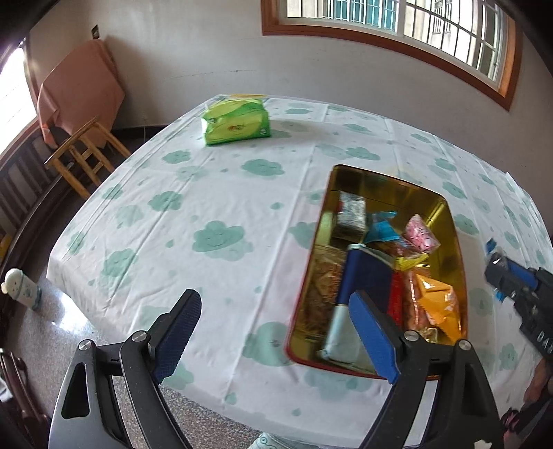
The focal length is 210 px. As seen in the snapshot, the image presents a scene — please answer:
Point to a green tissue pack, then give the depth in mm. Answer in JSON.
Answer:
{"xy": [237, 120], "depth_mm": 363}

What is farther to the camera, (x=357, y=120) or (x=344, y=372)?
(x=357, y=120)

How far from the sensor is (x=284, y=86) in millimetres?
1062

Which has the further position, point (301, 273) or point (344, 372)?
point (301, 273)

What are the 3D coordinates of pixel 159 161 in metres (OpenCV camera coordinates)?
(-0.237, -0.151, 0.373)

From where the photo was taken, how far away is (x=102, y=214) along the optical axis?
293mm

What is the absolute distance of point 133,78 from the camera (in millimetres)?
1205

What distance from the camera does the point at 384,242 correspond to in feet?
0.749

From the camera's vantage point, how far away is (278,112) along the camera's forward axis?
481 millimetres

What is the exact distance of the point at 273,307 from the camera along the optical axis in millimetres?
206

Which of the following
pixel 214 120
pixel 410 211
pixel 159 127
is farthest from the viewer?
pixel 159 127

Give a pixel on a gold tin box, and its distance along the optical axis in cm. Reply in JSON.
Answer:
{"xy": [451, 221], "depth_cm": 20.4}

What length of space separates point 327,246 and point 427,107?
1226 millimetres

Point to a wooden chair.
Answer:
[82, 152]

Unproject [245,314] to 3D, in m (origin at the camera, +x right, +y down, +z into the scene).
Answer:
(-0.030, 0.080, 0.202)

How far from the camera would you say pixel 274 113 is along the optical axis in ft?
1.570

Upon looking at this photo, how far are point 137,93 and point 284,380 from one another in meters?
2.256

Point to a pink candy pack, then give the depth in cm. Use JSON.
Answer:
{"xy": [422, 236], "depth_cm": 21.3}

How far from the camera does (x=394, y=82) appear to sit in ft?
2.608

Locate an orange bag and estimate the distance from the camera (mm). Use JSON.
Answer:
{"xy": [435, 304], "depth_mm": 151}

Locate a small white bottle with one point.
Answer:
(20, 288)

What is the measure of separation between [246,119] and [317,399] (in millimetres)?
439

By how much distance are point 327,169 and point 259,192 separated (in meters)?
0.124
